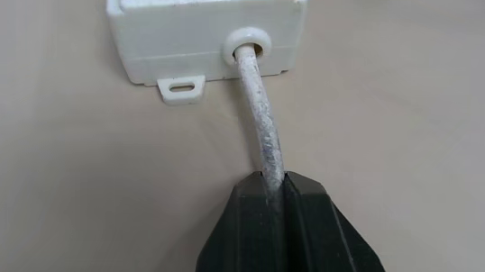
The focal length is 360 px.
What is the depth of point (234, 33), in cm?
10.9
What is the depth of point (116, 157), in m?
0.111
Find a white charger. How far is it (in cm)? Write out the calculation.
Position in the image: (188, 2)
Edge pixels: (110, 22), (303, 22)
Apparent size = 303 - 110 = 193 px
Actual size ~ 5.8 cm
Distance from the camera = focal length * actual size / apparent size = 360 * 5.8 / 193 = 10.8 cm
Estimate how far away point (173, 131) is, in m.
0.116
